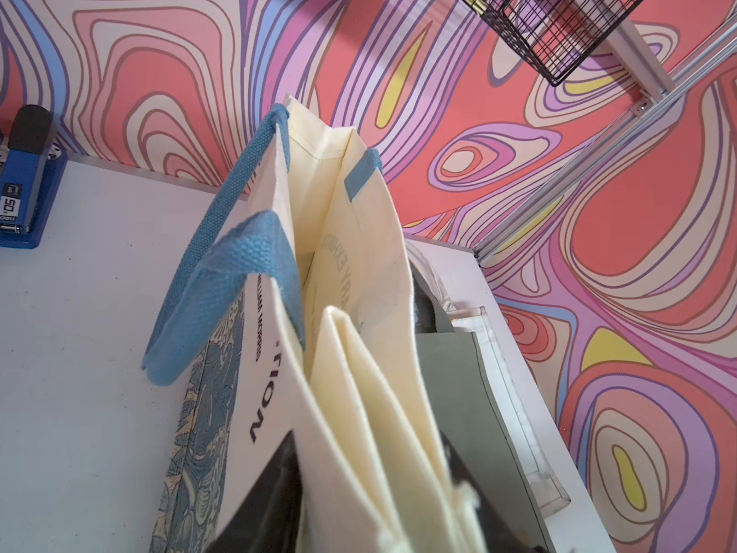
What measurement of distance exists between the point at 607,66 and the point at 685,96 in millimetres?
173

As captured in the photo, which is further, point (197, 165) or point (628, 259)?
point (628, 259)

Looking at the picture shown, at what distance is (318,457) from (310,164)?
0.552ft

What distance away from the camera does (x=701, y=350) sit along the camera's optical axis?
515mm

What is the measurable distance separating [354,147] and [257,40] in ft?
0.99

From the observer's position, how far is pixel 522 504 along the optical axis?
424 mm

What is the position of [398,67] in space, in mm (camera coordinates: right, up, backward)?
(44, 290, -454)

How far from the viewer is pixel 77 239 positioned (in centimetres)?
35.0

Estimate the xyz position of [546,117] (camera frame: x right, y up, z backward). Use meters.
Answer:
(0.335, 0.282, -0.588)

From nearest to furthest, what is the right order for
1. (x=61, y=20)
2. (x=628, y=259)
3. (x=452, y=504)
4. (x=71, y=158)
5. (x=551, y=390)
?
(x=452, y=504)
(x=61, y=20)
(x=71, y=158)
(x=628, y=259)
(x=551, y=390)

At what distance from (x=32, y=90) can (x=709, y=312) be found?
100.2cm

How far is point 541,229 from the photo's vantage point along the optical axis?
760 millimetres

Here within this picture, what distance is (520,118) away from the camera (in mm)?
580

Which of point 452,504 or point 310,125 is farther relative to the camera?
point 310,125

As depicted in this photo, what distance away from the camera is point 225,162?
492 mm

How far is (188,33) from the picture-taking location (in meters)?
0.36

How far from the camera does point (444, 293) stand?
24.56 inches

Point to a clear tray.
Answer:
(527, 443)
